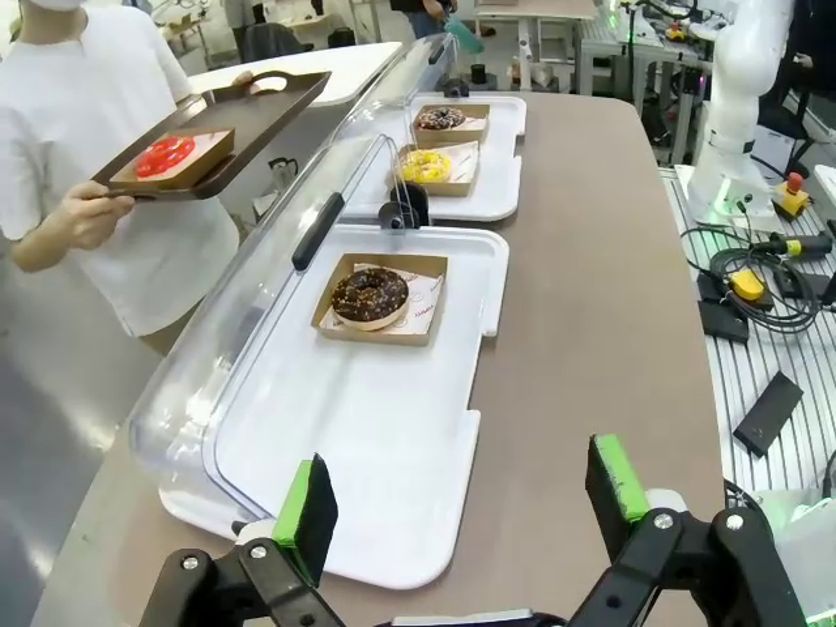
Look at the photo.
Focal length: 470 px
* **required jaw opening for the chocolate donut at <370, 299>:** 0.089 m.
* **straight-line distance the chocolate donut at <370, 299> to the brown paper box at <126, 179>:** 0.359 m.
